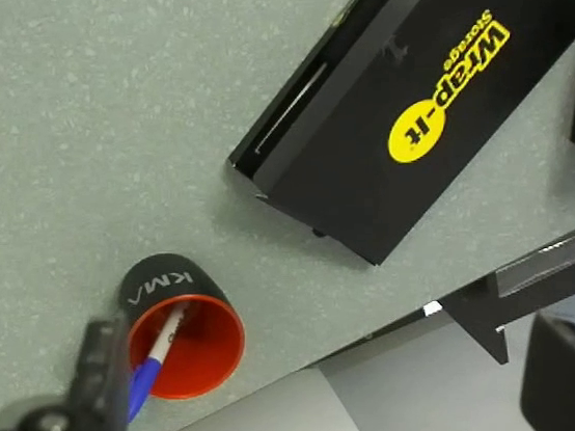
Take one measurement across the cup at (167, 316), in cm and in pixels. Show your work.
Actual span ≈ 11.0 cm
Edges: (134, 266), (215, 387)
Span in pixels = √((215 - 134)² + (387 - 266)²) = 146 px
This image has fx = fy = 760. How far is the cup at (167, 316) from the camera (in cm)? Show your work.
Depth = focal length · actual span / span in pixels = 760 · 11.0 / 146 = 57.3 cm
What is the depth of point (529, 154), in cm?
64.2
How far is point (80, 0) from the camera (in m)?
0.509
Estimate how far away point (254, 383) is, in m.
0.688
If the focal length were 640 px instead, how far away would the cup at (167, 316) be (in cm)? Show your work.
Depth = focal length · actual span / span in pixels = 640 · 11.0 / 146 = 48.2 cm
